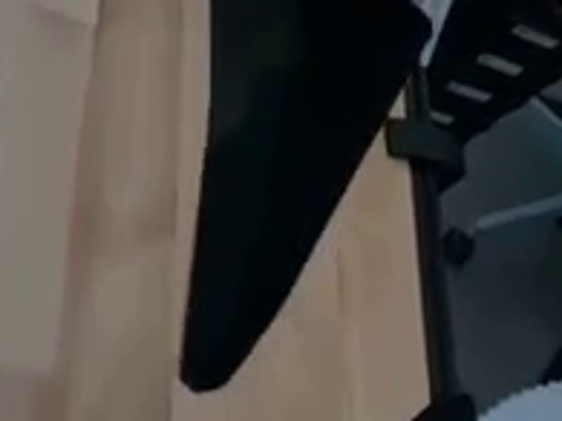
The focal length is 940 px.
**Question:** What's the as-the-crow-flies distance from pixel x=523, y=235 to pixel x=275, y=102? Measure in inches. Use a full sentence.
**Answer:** From pixel x=523, y=235 to pixel x=275, y=102 it is 72.1 in.

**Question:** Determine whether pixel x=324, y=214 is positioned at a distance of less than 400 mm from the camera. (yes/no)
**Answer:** yes

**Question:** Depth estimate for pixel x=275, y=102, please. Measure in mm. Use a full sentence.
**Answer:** In this image, the depth of pixel x=275, y=102 is roughly 138 mm.

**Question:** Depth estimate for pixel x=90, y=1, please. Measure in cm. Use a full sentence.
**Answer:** Pixel x=90, y=1 is at a depth of 52.7 cm.

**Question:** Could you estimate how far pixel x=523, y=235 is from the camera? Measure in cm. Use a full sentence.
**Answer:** The distance from the camera to pixel x=523, y=235 is 189.7 cm.

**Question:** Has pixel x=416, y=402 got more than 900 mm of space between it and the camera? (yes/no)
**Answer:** no

